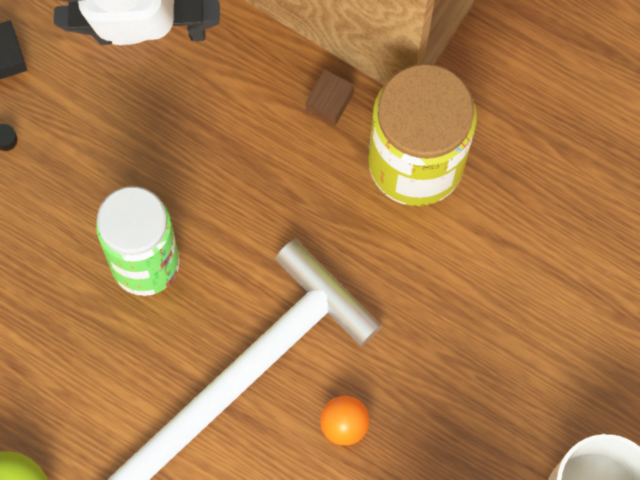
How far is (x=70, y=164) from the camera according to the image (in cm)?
185.0

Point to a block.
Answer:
(329,97)

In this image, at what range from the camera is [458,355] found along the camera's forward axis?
5.931 ft

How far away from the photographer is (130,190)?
5.527ft

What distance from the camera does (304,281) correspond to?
1.801 metres

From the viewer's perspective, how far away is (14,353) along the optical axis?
180.5cm

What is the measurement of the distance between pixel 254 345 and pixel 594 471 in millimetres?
318

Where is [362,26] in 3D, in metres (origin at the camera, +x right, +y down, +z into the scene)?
(0.037, -0.186, 1.766)

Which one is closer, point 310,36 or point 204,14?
point 204,14

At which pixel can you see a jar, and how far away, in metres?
[421,134], 1.699 metres

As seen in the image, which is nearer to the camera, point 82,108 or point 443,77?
point 443,77

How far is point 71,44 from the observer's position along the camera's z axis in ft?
6.165

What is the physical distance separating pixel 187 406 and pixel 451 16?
0.436 m

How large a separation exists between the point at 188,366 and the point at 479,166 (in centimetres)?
32.2

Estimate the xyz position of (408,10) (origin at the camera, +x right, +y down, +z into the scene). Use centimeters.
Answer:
(7.3, -18.9, 166.7)

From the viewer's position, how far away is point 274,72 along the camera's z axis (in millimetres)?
1874

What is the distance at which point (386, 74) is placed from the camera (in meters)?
1.841

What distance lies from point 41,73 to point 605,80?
52.1cm
